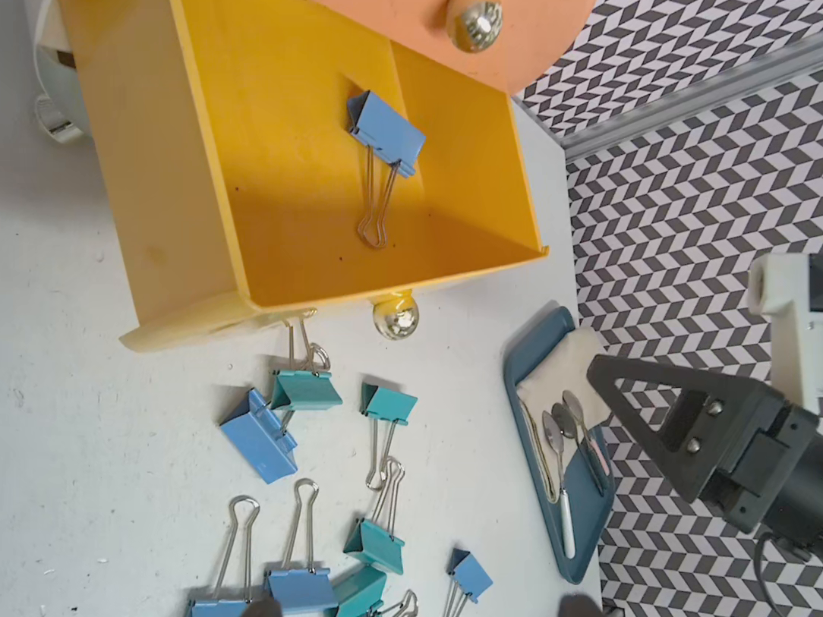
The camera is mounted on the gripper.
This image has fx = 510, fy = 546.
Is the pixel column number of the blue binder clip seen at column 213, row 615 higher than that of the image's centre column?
no

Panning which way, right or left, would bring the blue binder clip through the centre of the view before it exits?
left

